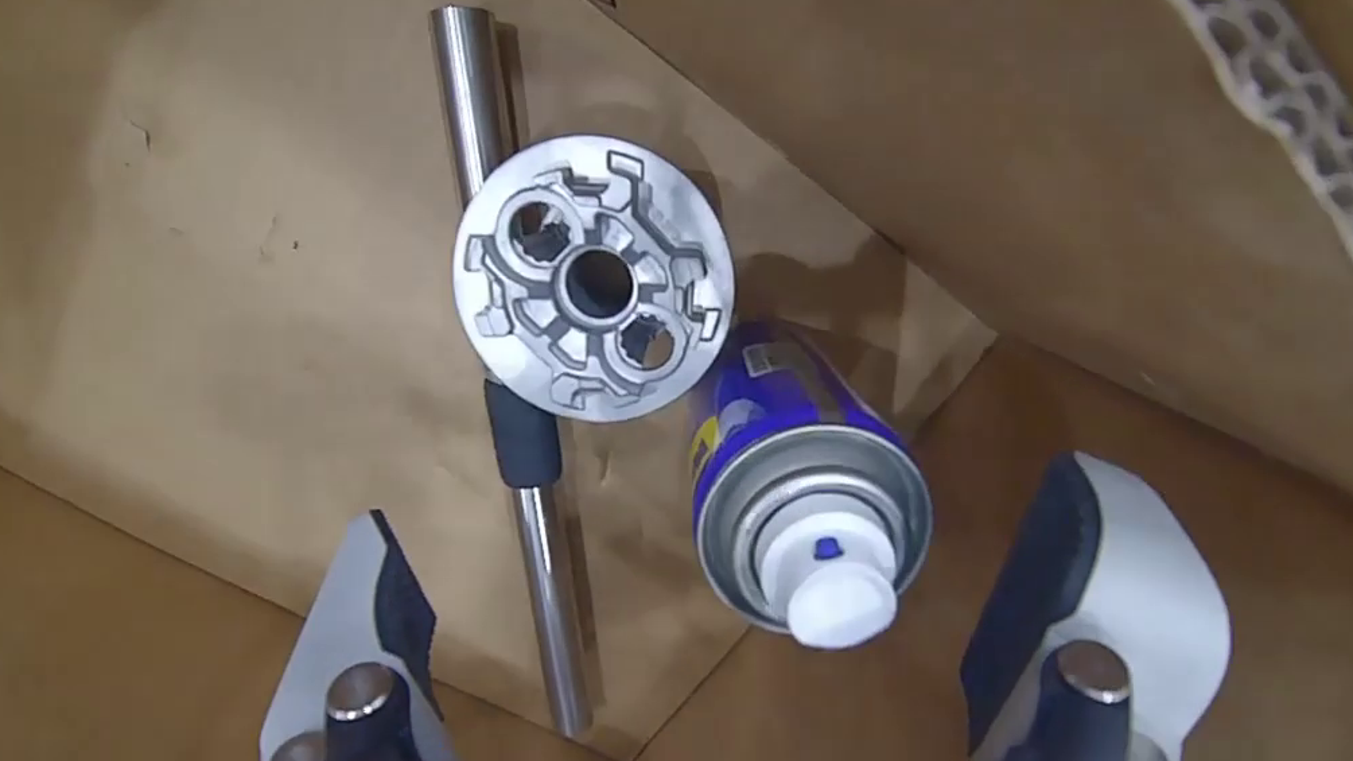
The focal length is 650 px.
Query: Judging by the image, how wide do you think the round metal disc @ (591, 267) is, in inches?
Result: Approx. 2.4 inches.
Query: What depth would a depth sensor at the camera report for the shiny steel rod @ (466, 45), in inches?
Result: Approx. 6.2 inches.
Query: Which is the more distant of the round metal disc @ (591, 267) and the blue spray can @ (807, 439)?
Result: The round metal disc.
